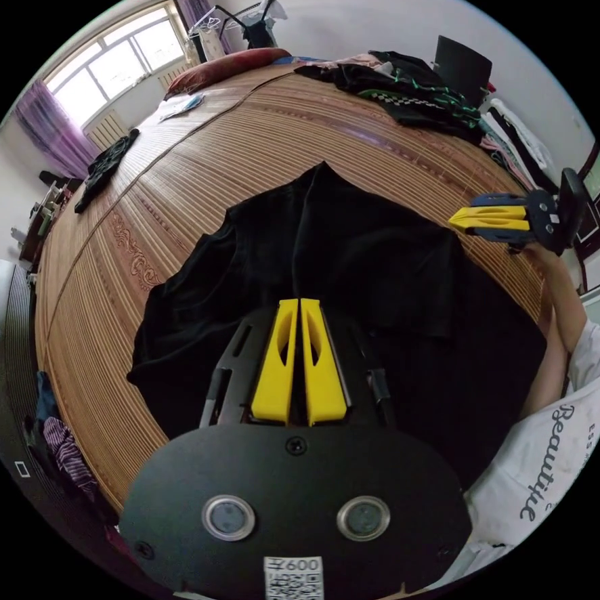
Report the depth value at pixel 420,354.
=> ~9.1 in
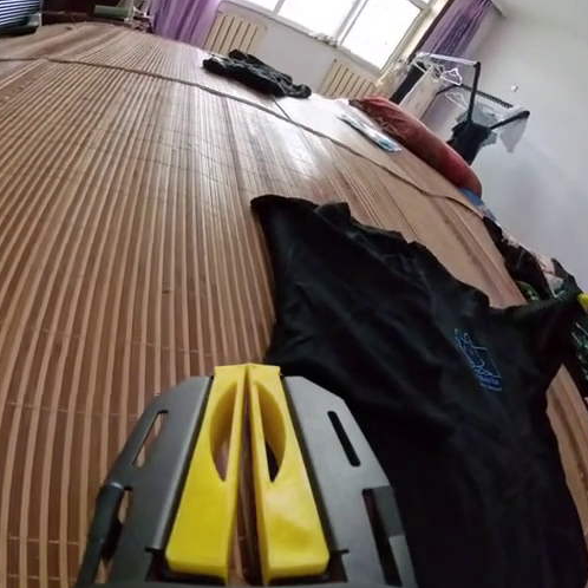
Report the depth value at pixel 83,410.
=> ~7.0 in
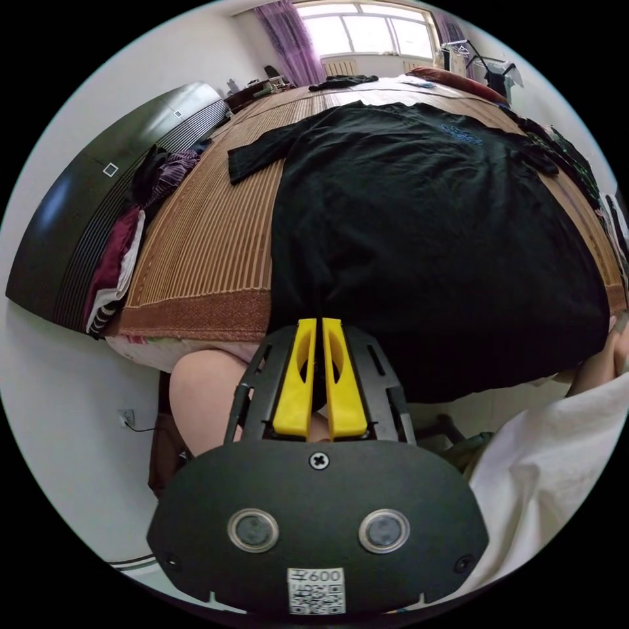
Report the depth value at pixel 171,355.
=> ~11.9 in
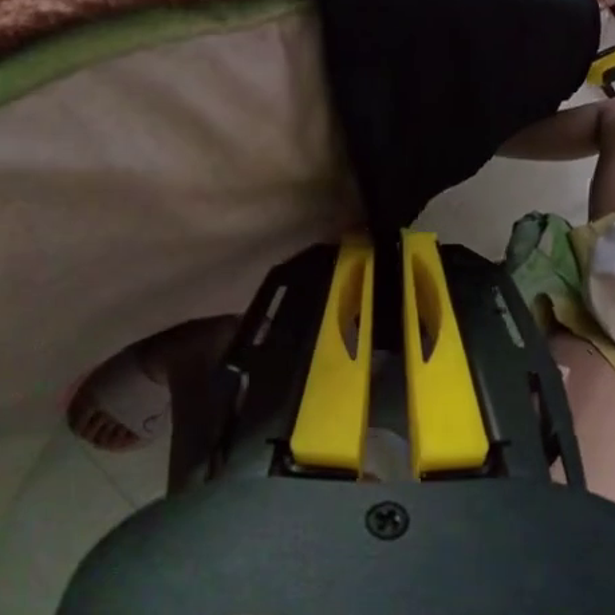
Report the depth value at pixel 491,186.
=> ~39.9 in
